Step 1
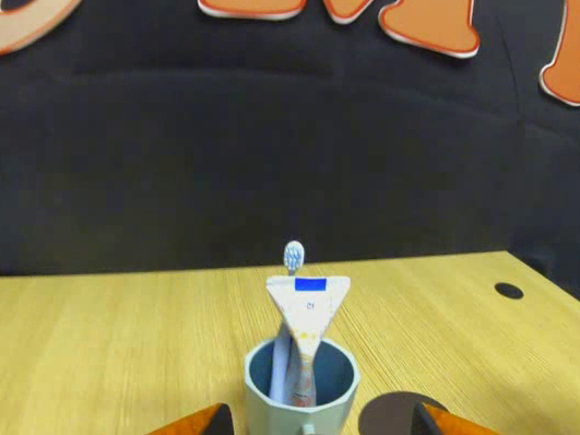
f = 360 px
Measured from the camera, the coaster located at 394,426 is 26.7 centimeters away.
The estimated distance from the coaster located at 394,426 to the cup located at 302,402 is 14.3 centimeters.
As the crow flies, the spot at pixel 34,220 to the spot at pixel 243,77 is 39.6 centimeters.
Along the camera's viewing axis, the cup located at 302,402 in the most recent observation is 20.0 centimeters out.
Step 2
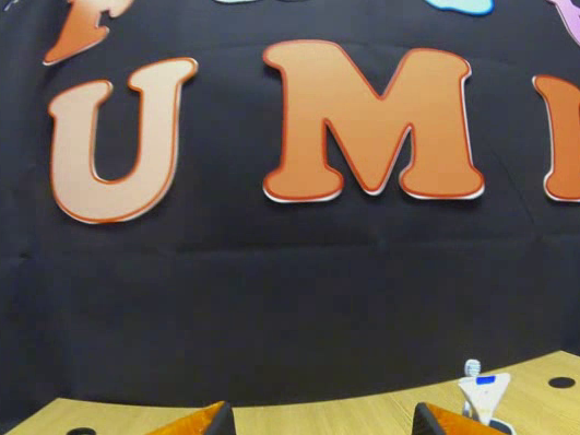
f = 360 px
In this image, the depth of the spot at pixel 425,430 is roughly 9.6 centimeters.
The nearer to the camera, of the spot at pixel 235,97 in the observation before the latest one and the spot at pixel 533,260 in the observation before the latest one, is the spot at pixel 235,97 in the observation before the latest one.
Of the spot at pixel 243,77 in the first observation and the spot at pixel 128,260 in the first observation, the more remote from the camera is the spot at pixel 128,260 in the first observation.
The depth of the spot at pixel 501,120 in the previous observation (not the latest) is 48.6 centimeters.
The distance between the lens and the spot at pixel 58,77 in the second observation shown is 54.6 centimeters.
